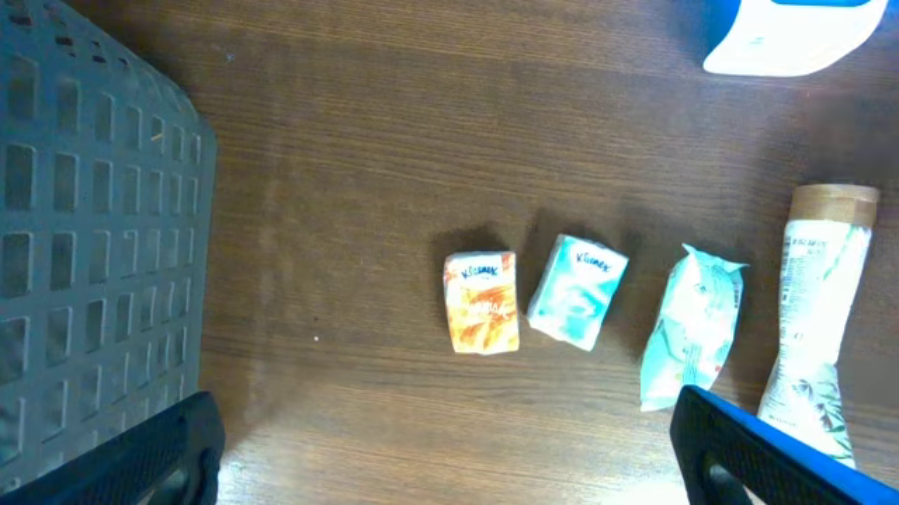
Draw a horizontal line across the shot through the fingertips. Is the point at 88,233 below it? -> No.
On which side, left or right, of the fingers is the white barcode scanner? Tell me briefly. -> Right!
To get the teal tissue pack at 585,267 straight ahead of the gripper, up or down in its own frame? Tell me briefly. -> It's down in the gripper's frame.
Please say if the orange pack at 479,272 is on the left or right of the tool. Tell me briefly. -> It's right for the orange pack at 479,272.
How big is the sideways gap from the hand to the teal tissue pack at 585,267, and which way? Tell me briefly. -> For the teal tissue pack at 585,267: 0.099 m right.
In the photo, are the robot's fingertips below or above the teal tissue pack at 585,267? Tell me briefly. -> In the photo, the robot's fingertips are below the teal tissue pack at 585,267.
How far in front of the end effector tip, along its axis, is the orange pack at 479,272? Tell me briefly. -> Approximately 0.232 m.
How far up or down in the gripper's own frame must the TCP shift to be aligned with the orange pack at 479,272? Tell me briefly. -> Move 0.092 m down.
